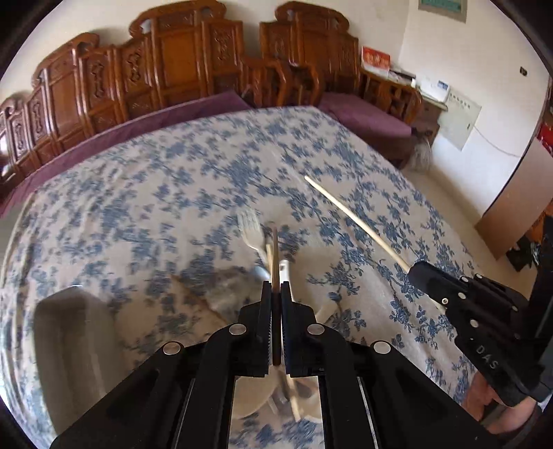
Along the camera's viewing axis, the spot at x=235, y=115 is 504 mm out.
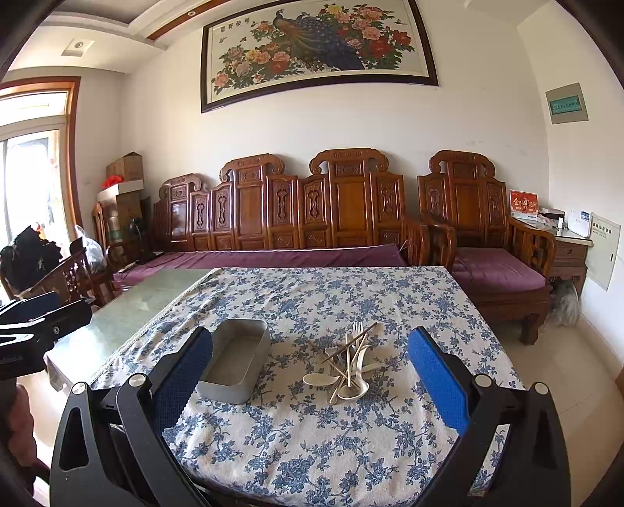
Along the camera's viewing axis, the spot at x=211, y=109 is 1521 mm out.
